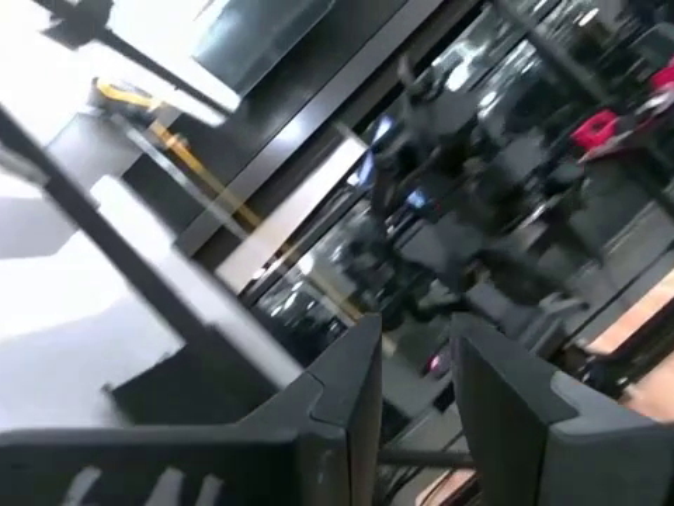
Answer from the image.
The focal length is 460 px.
The distance between the camera and the spot at (650, 357) comes out to 2.0 ft.
The distance of the spot at (341, 311) from the spot at (605, 271) is about 6.5 ft.
The 3D distance between the spot at (506, 246) and the spot at (368, 304) comes to 10.5 ft.
The spot at (506, 246) sits 1.5 ft from the camera.
